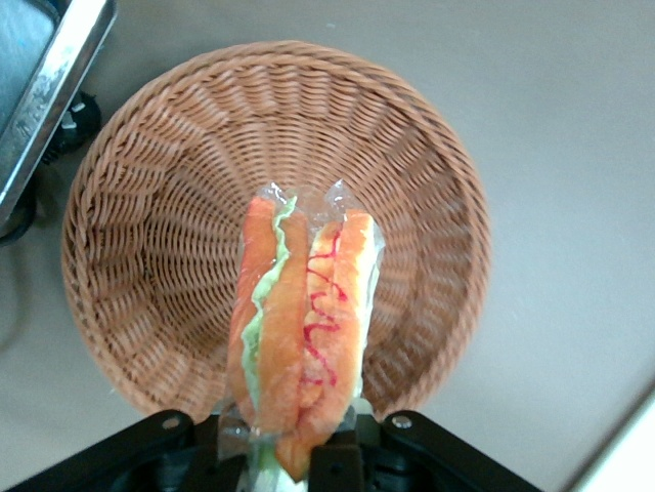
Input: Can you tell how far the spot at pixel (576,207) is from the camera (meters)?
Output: 0.350 m
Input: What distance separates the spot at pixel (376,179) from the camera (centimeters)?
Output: 30.5 cm
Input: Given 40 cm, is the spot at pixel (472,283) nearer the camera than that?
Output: yes
